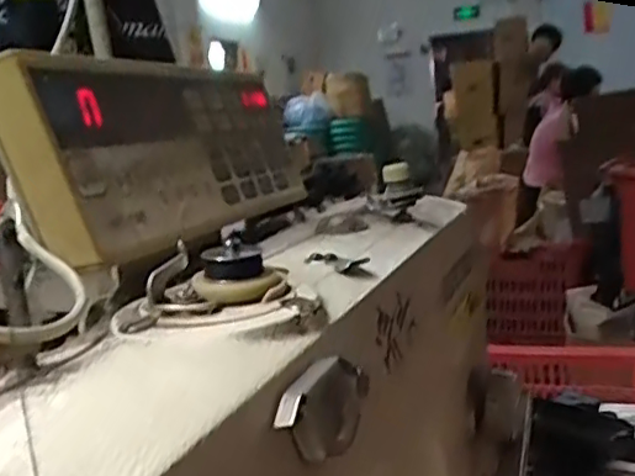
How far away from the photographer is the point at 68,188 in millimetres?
263

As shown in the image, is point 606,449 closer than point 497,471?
No

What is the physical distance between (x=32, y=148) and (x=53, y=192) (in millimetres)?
17

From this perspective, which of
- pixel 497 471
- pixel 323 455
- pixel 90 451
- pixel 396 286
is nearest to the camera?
pixel 90 451

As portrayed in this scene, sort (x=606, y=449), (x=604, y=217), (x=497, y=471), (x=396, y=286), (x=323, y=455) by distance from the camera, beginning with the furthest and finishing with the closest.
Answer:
(x=604, y=217), (x=606, y=449), (x=497, y=471), (x=396, y=286), (x=323, y=455)

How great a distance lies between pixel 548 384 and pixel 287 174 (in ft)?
2.312

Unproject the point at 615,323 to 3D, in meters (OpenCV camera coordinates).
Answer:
(0.734, 0.211, 1.657)

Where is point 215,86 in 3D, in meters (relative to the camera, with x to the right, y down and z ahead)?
(-0.055, -0.082, 0.379)

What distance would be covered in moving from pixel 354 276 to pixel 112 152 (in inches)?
4.44

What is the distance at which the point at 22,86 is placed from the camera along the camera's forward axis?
0.848ft

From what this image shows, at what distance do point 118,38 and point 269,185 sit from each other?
0.342 m

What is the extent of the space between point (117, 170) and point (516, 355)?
2.667ft

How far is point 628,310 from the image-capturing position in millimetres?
1634

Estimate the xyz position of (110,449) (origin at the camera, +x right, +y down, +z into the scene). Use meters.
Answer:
(-0.042, 0.043, 0.145)

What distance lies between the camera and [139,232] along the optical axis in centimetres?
29.0

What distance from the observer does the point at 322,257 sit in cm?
28.7

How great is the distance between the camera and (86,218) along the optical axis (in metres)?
0.266

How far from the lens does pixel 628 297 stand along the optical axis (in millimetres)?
1615

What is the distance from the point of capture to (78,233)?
26.2 centimetres

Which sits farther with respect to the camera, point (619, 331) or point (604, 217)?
point (604, 217)

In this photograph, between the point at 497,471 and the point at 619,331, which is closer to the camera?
the point at 497,471

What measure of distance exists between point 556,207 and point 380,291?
268.3 cm

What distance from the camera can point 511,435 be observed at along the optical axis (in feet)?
1.283
